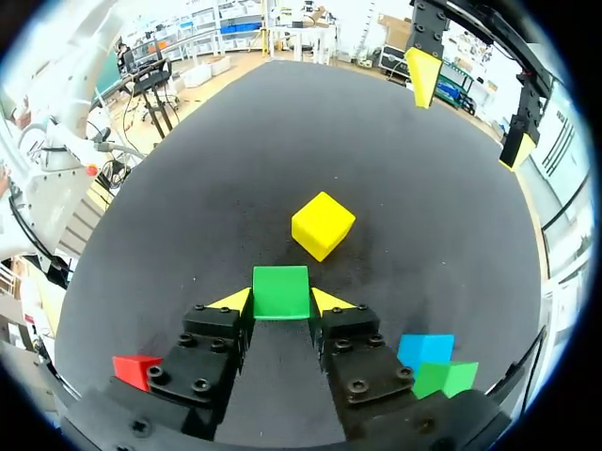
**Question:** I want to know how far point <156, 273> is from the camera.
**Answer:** 5.2 inches

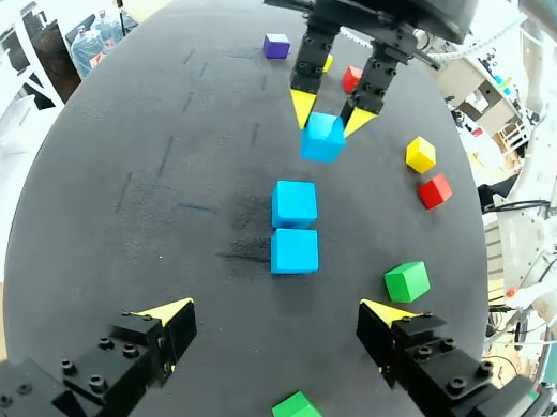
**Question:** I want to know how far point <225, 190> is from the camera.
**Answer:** 7.7 inches

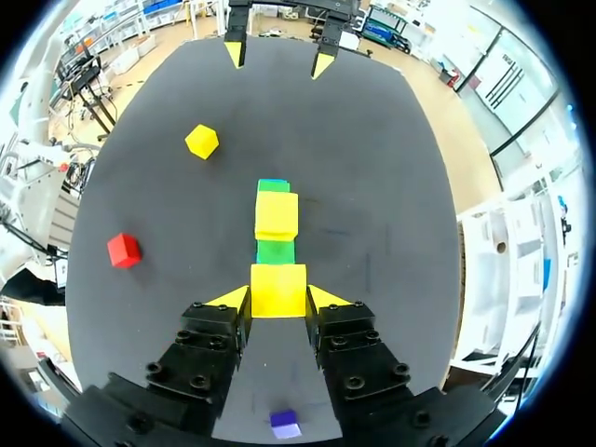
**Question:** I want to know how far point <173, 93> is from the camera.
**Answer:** 11.0 inches

